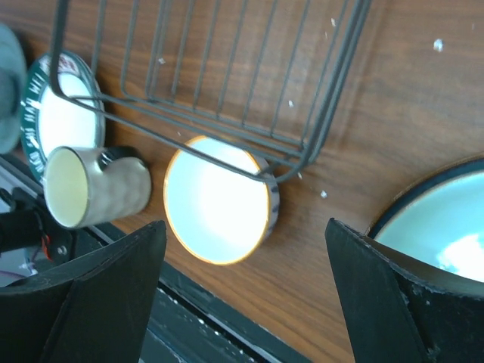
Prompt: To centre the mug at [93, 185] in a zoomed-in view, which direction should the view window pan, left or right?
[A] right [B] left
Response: B

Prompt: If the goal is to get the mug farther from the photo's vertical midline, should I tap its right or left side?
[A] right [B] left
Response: A

